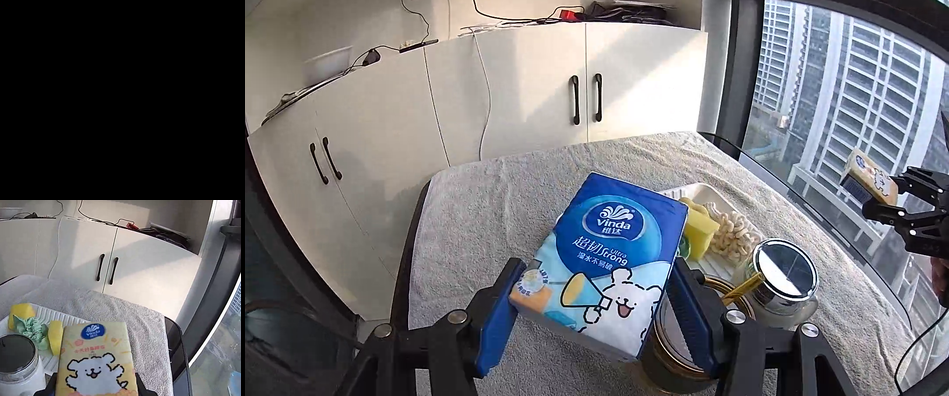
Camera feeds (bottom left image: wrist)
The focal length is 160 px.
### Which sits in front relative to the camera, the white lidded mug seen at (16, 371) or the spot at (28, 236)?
Of the white lidded mug seen at (16, 371) and the spot at (28, 236), nearest the camera position is the white lidded mug seen at (16, 371).

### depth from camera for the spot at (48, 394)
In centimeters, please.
The spot at (48, 394) has a depth from the camera of 7.2cm.

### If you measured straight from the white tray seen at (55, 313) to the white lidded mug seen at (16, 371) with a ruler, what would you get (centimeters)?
Straight-line distance, the white tray seen at (55, 313) to the white lidded mug seen at (16, 371): 28.9cm.

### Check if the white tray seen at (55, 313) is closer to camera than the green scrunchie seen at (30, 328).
No

